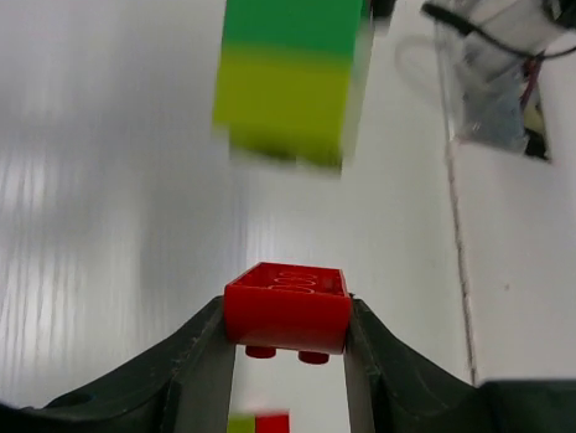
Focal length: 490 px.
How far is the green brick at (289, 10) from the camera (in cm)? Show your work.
Real size ≈ 3.0 cm
Opposite edges: (227, 2), (359, 19)
Apparent size = sqrt((359 - 227)^2 + (19 - 2)^2) = 133 px
Depth = focal length * real size / apparent size = 490 * 3.0 / 133 = 11.1 cm
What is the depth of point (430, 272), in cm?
36.2
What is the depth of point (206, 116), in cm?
30.3
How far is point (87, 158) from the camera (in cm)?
26.4
